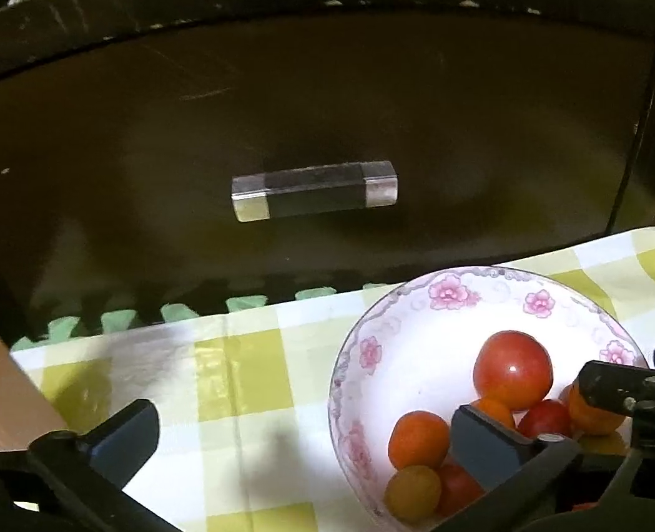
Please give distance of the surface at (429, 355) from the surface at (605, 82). It's about 8.0 in.
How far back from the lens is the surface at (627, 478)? The camera is 2.7 in from the surface at (627, 478).
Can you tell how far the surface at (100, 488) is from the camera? About 2.8 in.
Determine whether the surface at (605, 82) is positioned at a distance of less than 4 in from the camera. no
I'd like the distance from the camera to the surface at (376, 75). 9.0 in or so.
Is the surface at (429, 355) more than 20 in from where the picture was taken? no
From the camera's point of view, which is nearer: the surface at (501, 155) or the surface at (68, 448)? The surface at (68, 448), it seems.
